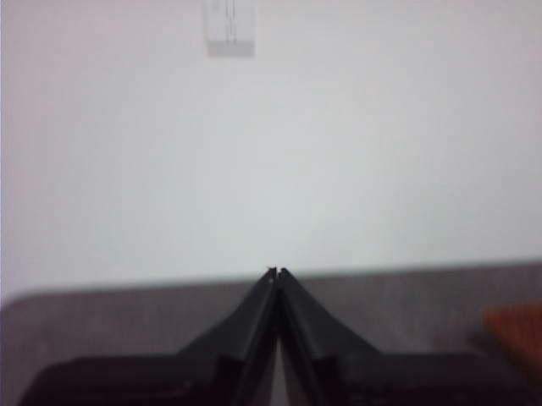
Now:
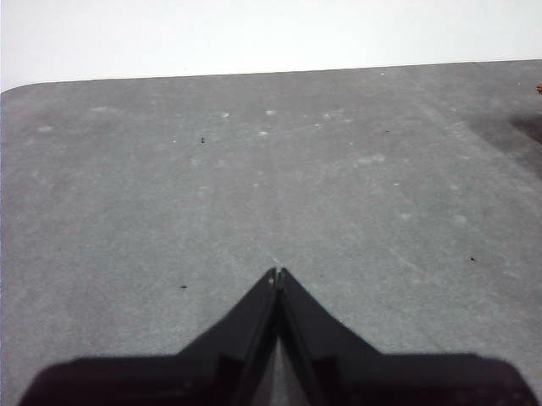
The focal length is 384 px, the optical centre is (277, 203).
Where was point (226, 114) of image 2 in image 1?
hidden
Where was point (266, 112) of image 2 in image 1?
hidden
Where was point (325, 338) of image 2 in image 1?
on the gripper
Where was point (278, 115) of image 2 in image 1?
hidden
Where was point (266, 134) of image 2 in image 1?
hidden
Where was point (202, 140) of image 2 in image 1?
hidden
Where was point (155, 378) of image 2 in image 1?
on the gripper
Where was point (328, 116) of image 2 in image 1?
hidden
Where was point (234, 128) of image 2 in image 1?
hidden
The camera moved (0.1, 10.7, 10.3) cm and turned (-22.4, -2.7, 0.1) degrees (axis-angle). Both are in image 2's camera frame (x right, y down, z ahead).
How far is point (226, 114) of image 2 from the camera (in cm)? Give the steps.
In image 1: hidden, so can't triangulate
Estimated depth ≈ 54.9 cm
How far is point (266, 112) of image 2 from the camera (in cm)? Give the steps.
In image 1: hidden, so can't triangulate
Estimated depth ≈ 55.2 cm
